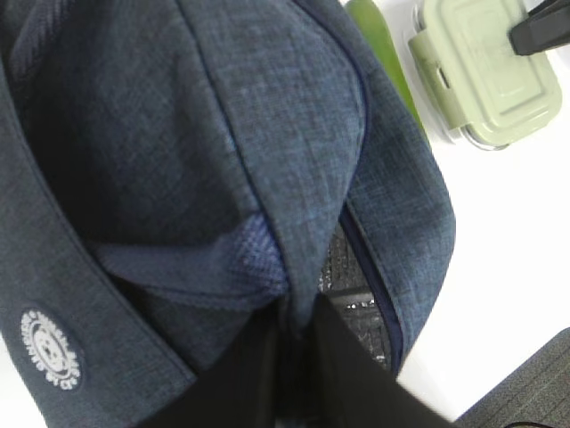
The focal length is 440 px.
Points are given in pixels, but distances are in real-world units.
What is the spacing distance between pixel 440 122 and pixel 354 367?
33.7cm

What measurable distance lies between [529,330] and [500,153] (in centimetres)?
15.0

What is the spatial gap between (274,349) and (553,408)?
49.15 inches

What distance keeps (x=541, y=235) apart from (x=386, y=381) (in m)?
0.367

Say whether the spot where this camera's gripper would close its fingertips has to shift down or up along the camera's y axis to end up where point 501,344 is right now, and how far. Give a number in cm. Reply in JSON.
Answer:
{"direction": "down", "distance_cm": 7.8}

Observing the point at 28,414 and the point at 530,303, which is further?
the point at 530,303

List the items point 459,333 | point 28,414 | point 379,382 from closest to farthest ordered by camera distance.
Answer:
point 379,382 < point 28,414 < point 459,333

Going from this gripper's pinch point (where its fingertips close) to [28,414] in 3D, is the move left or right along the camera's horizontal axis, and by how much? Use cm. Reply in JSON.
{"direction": "left", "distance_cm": 14.4}

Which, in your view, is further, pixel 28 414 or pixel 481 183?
pixel 481 183

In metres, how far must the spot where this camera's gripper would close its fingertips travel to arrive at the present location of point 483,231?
0.294

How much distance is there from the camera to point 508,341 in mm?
346

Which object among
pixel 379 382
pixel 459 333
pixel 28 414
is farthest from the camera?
pixel 459 333

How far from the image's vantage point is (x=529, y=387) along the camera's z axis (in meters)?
1.045

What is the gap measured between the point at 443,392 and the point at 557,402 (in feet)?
3.207

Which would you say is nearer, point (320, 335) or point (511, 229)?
point (320, 335)

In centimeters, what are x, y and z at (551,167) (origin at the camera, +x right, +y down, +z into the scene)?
(24.5, -2.9, 40.6)

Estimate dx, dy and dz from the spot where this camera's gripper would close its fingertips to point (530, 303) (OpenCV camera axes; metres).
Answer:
(0.198, 0.050, 0.242)

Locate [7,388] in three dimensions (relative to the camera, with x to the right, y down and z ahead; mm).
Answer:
(-153, 104, 242)

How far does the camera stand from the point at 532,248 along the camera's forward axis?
376mm

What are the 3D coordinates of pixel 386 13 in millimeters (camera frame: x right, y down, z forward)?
(89, -163, 387)

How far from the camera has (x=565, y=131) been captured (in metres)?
0.423

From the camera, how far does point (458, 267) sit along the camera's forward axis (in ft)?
1.146

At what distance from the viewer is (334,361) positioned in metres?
0.082

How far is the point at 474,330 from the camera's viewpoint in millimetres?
340

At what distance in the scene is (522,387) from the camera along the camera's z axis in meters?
1.039

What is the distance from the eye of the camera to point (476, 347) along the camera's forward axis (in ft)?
1.104
